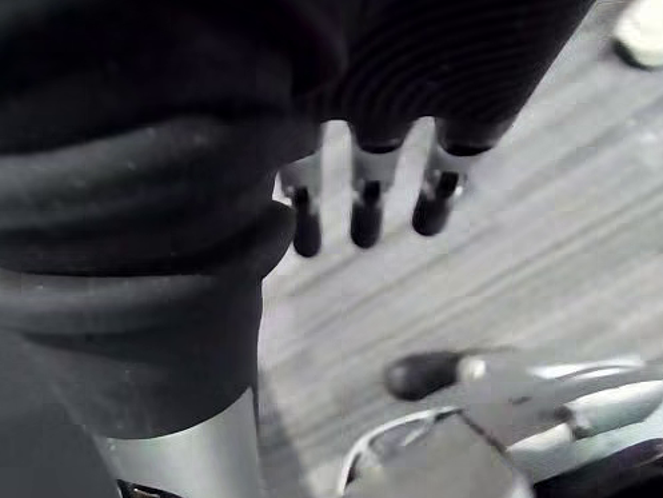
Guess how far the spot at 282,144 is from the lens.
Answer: Estimated at 64 millimeters.
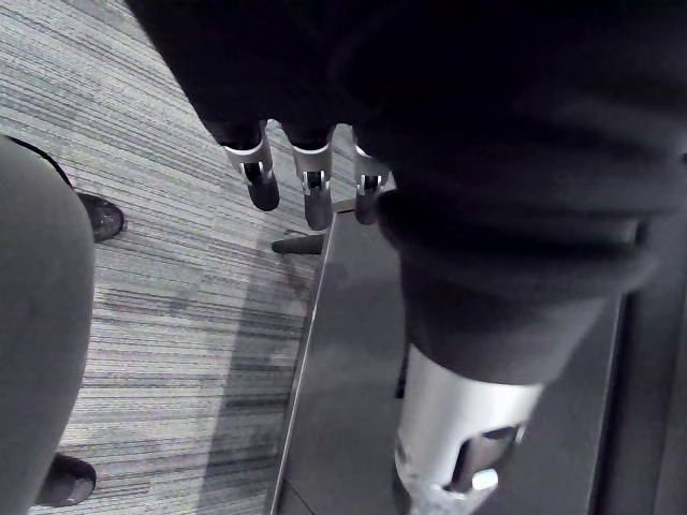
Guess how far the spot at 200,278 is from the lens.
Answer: Estimated at 587 millimeters.
